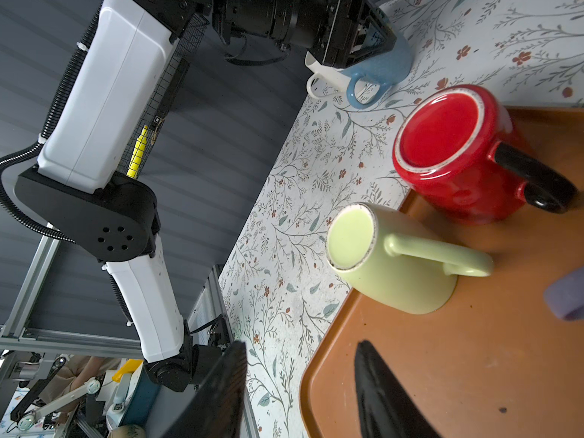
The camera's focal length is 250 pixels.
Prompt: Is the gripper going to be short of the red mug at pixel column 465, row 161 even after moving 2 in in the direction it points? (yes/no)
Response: Yes

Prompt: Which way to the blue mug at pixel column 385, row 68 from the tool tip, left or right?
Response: Right

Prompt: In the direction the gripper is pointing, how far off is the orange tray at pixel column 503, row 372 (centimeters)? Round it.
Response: ~5 cm

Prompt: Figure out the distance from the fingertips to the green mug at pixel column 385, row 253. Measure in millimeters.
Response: ~115 mm

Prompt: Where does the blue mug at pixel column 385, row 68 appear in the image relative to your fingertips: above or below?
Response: Above

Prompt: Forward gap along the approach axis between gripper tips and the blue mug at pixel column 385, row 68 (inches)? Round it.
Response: ~14 in

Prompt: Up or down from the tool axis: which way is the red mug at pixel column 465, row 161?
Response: Up

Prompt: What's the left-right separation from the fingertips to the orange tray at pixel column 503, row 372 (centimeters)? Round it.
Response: 15 cm right

